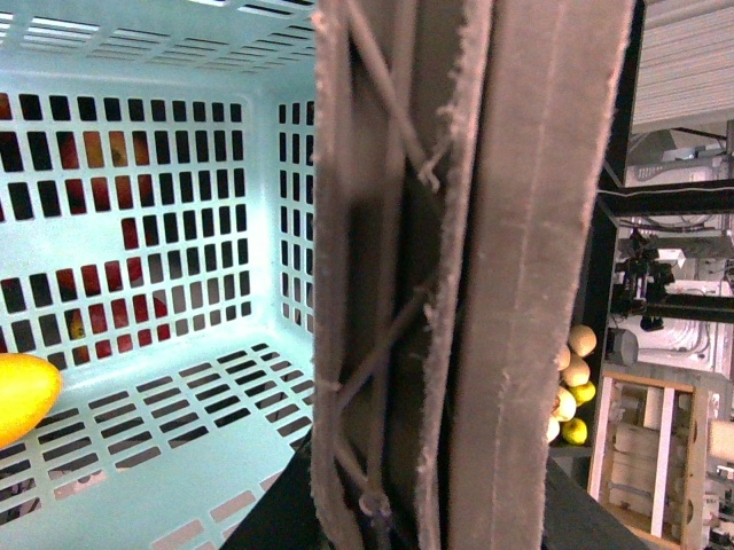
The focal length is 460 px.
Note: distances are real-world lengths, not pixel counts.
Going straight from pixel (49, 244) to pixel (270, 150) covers 149 mm.
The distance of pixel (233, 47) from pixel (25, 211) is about 153 mm.
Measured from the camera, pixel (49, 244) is 264 mm away.
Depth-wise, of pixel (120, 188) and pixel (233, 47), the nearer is pixel (233, 47).
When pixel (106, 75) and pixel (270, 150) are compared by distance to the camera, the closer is pixel (106, 75).
